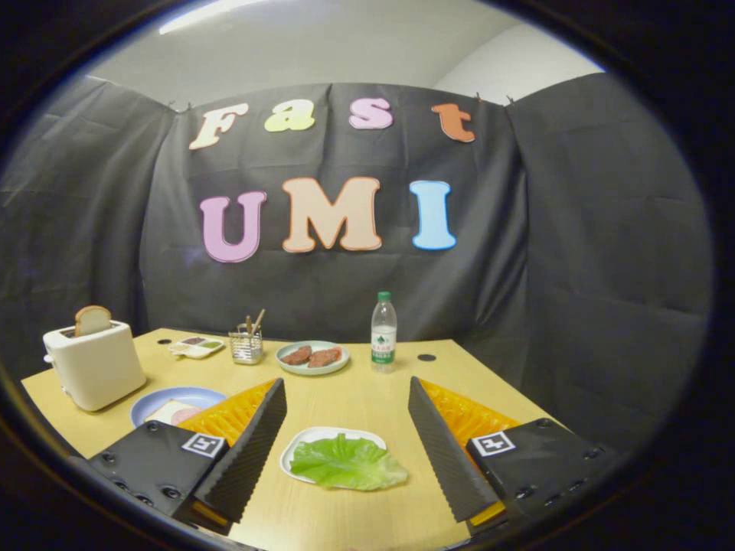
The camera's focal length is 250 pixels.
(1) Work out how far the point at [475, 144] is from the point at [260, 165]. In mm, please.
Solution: 965
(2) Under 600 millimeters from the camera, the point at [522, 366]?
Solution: No
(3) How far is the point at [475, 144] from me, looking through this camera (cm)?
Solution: 94
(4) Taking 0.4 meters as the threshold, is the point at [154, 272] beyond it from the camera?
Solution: Yes
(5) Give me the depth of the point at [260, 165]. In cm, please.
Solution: 91
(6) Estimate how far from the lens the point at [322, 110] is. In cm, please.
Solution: 90
